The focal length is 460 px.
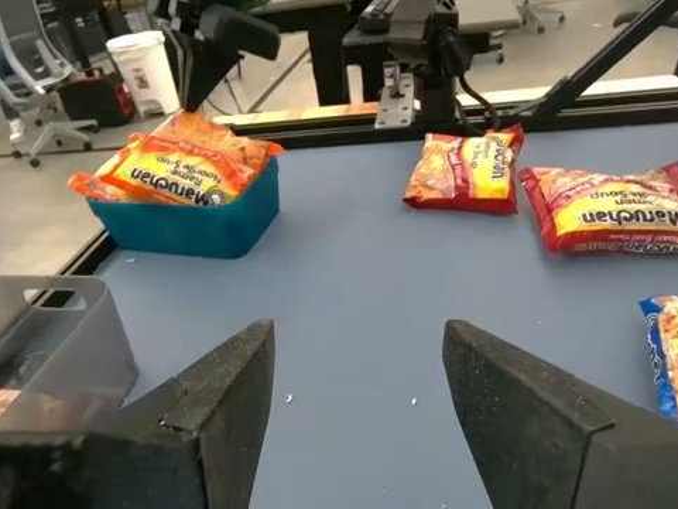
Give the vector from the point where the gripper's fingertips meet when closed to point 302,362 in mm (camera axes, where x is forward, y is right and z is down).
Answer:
(230, -32, 61)

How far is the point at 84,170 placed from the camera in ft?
9.78

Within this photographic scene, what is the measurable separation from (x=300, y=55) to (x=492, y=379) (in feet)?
13.75

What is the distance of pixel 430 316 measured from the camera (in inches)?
14.32

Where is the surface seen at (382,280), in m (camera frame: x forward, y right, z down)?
(0.405, 0.037, 0.023)

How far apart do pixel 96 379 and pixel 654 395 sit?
0.36 metres

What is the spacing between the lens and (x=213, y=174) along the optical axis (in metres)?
0.44

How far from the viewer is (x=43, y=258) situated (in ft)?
7.04

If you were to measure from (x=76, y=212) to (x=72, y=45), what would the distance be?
5.867ft

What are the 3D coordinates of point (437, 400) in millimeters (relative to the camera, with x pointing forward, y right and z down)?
(300, 64, 95)

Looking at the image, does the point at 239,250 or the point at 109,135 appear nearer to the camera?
the point at 239,250

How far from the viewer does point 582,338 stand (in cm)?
32.5

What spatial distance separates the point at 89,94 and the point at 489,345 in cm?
405.8

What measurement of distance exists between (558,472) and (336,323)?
307 millimetres

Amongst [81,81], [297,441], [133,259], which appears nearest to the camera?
[297,441]

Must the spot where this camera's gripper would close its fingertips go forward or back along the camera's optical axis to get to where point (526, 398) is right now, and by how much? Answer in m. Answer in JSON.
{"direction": "back", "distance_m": 0.037}

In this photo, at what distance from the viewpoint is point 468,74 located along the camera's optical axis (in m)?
3.17

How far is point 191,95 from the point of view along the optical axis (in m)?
0.44

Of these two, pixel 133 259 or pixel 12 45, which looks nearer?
pixel 133 259

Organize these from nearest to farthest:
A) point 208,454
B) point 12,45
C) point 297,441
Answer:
point 208,454, point 297,441, point 12,45

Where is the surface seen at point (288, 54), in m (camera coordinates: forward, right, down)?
(4.153, -0.460, -1.820)

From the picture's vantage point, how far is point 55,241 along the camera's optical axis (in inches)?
88.85

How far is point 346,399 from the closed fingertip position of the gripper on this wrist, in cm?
21.5

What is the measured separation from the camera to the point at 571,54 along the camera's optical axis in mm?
3176

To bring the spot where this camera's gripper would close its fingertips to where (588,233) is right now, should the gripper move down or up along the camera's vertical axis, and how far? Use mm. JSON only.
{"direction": "up", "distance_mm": 36}

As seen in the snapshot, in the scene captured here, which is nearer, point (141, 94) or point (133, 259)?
point (133, 259)

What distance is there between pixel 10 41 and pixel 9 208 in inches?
43.94
